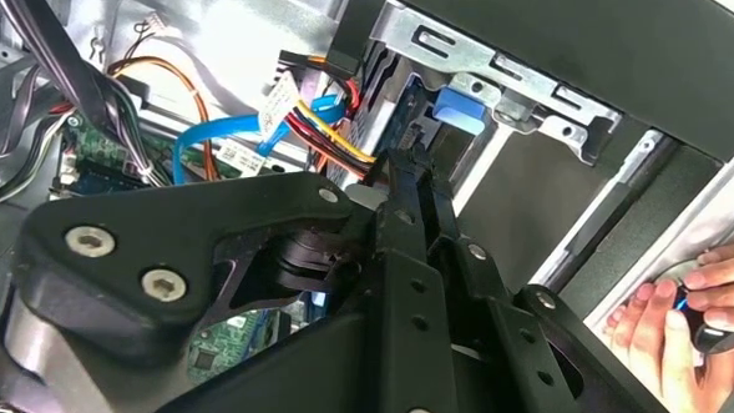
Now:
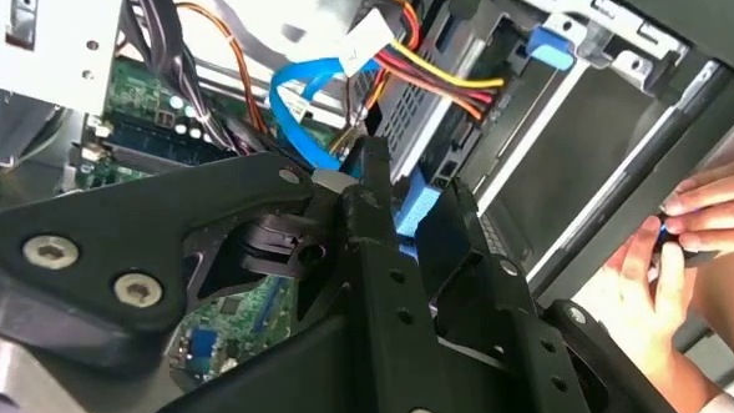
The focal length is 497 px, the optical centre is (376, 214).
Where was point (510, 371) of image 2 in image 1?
on the gripper
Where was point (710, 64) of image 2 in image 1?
[652, 133]
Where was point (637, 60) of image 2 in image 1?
[568, 126]
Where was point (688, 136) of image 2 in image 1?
[633, 214]
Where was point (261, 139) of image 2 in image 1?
hidden
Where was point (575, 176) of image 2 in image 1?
[525, 250]
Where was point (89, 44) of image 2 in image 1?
out of view
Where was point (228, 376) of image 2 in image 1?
on the gripper
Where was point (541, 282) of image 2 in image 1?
hidden
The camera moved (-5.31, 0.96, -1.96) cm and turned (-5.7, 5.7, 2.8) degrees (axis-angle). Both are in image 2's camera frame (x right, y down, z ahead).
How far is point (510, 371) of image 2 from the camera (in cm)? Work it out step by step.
In image 1: it moves with the camera, so can't triangulate
Depth by eye ≈ 8.9 cm
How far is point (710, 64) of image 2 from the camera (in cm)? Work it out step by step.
In image 1: (652, 133)
Lens distortion: small
With the camera's turn undone = (652, 133) rotated by (5.7, -5.7, -2.8) degrees = (590, 74)
Shift in x = 590 - 710 = -120 px
Pixels from centre = 590 - 376 = 214 px
Depth = (focal length · move right - pixels from centre · move ahead) / shift = (497 · (-5.31) - 214 · (-1.96)) / (-120) = (-2639.07 - (-419.44)) / (-120) = -2219.63 / (-120) = 18.5 cm
